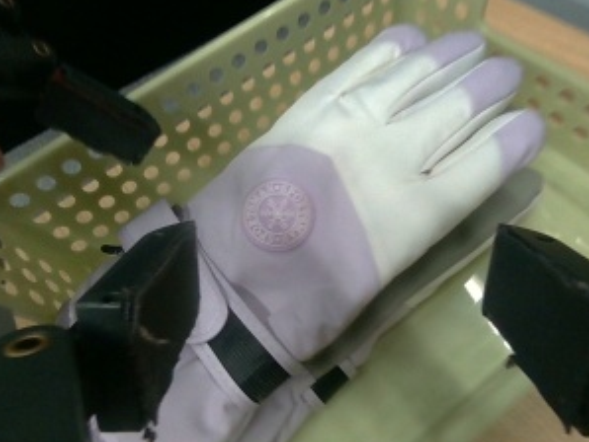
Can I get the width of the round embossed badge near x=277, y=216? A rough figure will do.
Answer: 1in
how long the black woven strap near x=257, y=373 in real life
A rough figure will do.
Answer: 1in
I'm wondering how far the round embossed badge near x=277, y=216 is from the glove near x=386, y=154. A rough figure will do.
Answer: 2in
